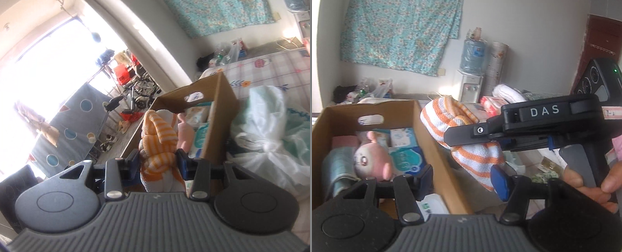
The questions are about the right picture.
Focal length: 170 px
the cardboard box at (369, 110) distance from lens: 0.431 meters
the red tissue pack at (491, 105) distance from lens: 0.709 meters
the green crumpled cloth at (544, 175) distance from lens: 0.451 meters
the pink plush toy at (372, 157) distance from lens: 0.297 meters
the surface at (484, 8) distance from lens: 1.640 meters
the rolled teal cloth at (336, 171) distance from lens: 0.248 meters
